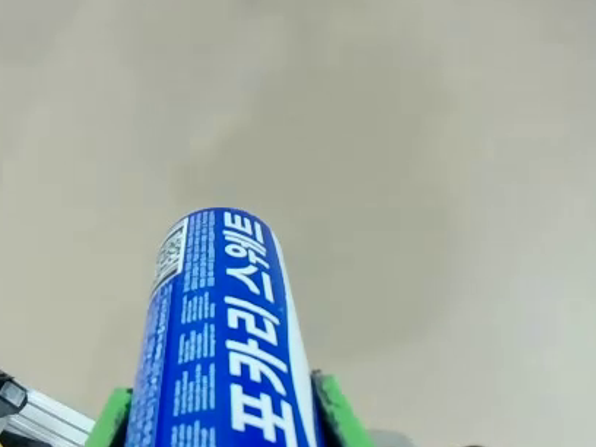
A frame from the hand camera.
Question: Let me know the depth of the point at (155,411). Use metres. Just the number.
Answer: 0.107

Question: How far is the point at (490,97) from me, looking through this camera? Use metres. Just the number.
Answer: 0.357

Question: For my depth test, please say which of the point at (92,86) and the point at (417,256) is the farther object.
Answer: point at (417,256)

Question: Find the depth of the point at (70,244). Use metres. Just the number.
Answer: 0.368

